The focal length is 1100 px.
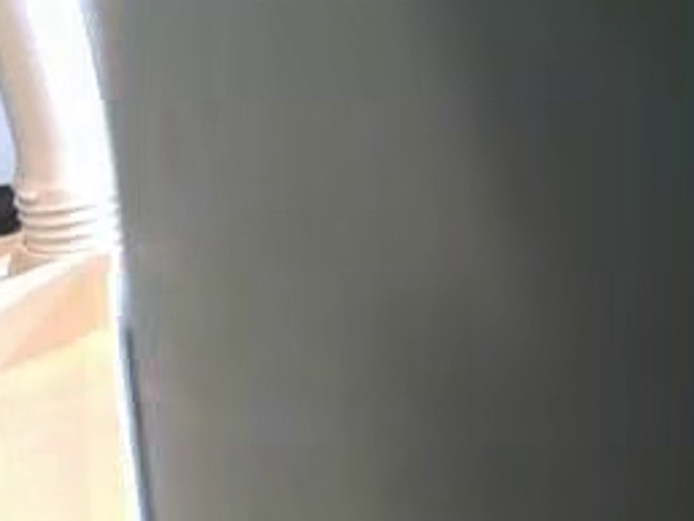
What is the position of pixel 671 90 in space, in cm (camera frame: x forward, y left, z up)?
(4.8, -1.4, 0.7)

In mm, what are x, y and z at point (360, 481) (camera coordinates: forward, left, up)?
(57, -1, -12)

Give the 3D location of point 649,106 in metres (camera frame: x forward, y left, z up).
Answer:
(0.049, -0.013, 0.007)

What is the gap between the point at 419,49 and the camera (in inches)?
3.25

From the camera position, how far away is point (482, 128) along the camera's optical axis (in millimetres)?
53

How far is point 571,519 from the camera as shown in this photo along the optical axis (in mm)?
49

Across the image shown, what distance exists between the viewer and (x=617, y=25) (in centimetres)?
5.0

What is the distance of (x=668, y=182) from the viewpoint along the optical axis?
48 mm

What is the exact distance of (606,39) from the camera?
1.96 inches

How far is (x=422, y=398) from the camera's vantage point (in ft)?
0.18

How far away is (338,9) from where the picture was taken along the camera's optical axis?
0.10 m

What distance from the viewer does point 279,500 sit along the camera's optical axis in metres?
0.06
